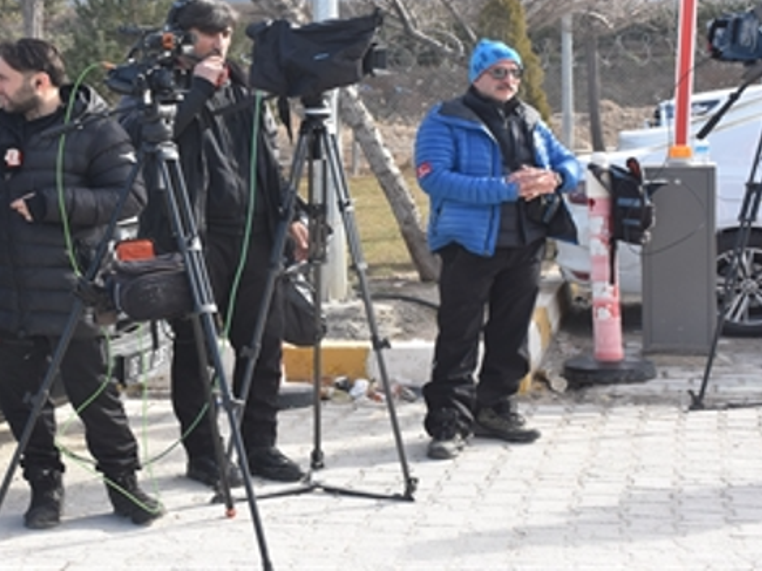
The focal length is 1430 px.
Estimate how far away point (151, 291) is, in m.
5.137
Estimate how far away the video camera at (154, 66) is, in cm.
521.5
